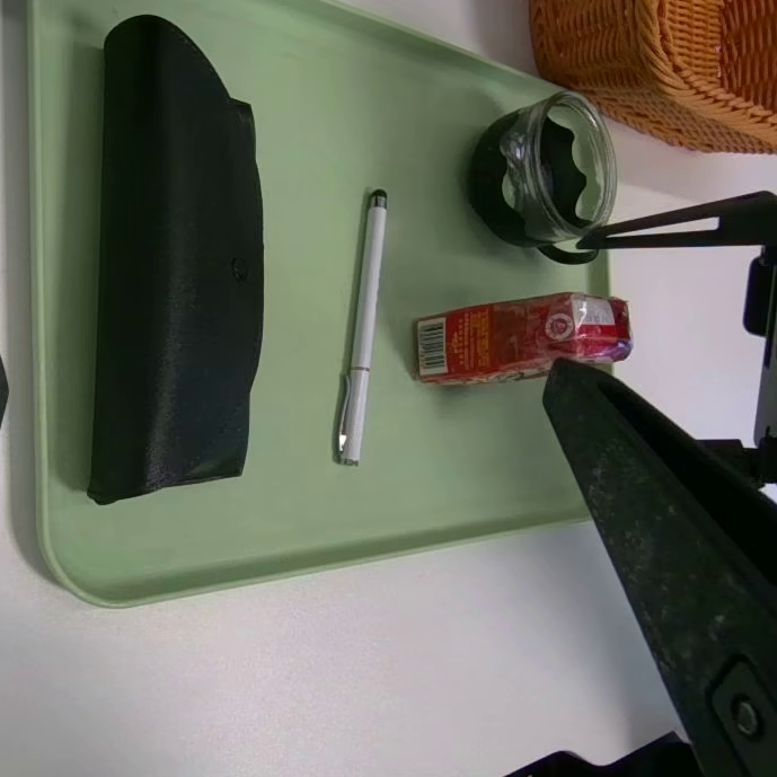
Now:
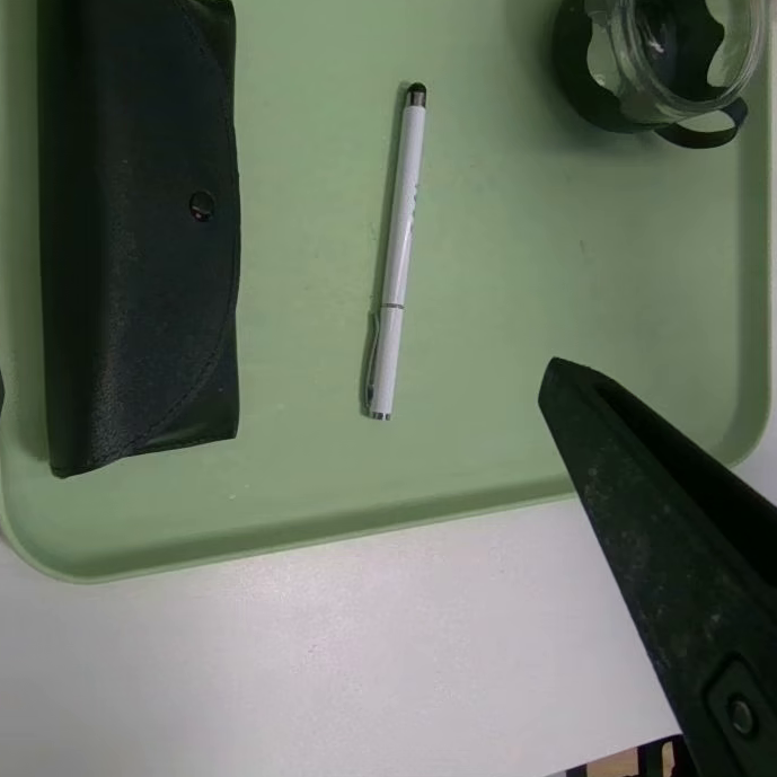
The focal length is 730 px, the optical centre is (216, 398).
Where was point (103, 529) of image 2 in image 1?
[126, 556]
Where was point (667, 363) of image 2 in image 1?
[547, 431]
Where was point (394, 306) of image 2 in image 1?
[362, 368]
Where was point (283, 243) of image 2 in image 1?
[279, 309]
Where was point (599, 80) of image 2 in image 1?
[509, 202]
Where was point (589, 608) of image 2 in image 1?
[499, 636]
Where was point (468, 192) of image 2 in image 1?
[412, 281]
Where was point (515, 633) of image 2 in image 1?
[447, 658]
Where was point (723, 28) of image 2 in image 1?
[585, 178]
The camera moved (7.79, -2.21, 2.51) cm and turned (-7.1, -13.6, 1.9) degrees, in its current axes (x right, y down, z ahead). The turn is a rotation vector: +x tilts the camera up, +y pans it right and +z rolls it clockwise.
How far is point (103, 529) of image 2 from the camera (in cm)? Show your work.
In image 1: (126, 556)
Lens distortion: small
Corrected for the turn = (126, 556) rotated by (7.1, 13.6, -1.9) degrees = (304, 463)
Shift in x = 304 - 103 = 201 px
Pixels from centre = 304 - 216 = 88 px
Depth = (focal length · move right - pixels from centre · move ahead) / shift = (730 · 7.79 - 88 · 2.51) / 201 = (5686.7 - 220.88) / 201 = 5465.82 / 201 = 27.2 cm
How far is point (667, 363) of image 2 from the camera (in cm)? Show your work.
In image 1: (547, 431)
Lens distortion: small
Corrected for the turn = (547, 431) rotated by (7.1, 13.6, -1.9) degrees = (787, 322)
Shift in x = 787 - 667 = 120 px
Pixels from centre = 787 - 216 = 571 px
Depth = (focal length · move right - pixels from centre · move ahead) / shift = (730 · 7.79 - 571 · 2.51) / 120 = (5686.7 - 1433.21) / 120 = 4253.49 / 120 = 35.4 cm
